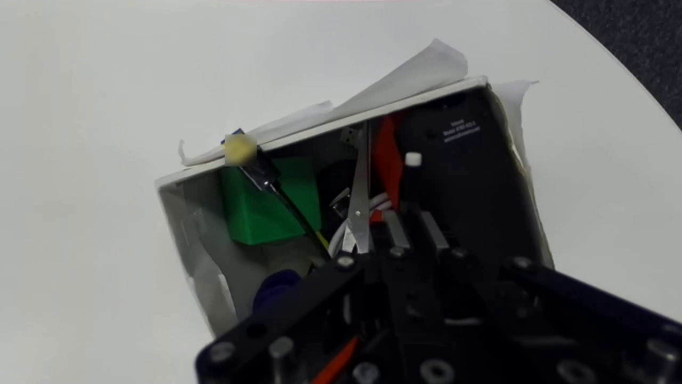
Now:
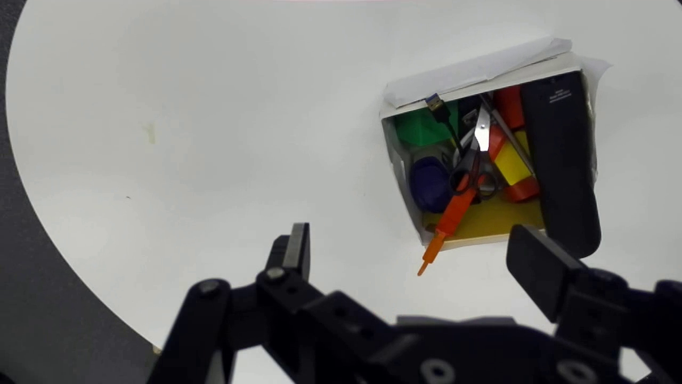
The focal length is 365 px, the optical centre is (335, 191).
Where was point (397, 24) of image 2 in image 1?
[234, 74]
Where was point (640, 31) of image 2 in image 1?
[559, 82]
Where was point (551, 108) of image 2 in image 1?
[450, 150]
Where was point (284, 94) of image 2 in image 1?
[77, 178]
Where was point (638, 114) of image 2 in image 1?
[586, 203]
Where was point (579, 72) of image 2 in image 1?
[485, 90]
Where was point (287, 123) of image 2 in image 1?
[83, 225]
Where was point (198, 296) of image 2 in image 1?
on the gripper
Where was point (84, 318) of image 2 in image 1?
out of view
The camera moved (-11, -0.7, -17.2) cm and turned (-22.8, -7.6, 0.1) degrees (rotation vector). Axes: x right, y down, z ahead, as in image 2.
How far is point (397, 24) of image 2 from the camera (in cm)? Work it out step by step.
Same point in image 1: (234, 74)
Lens distortion: small
Without the rotation = (234, 74) rotated by (22.8, 7.6, -0.1) degrees = (267, -114)
Parallax in y = -114 - 24 = -138 px
Pixels from centre = -114 - 191 = -305 px
Depth = (focal length * move down - pixels from centre * move ahead) / parallax = (365 * (-0.7) - (-305) * (-17.2)) / (-138) = (-255.5 - 5246) / (-138) = -5501.5 / (-138) = 39.9 cm
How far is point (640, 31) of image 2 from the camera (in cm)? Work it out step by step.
Same point in image 1: (559, 82)
Lens distortion: small
Without the rotation = (559, 82) rotated by (22.8, 7.6, -0.1) degrees = (705, -138)
Parallax in y = -138 - 31 = -169 px
Pixels from centre = -138 - 191 = -329 px
Depth = (focal length * move down - pixels from centre * move ahead) / parallax = (365 * (-0.7) - (-329) * (-17.2)) / (-169) = (-255.5 - 5658.8) / (-169) = -5914.3 / (-169) = 35.0 cm
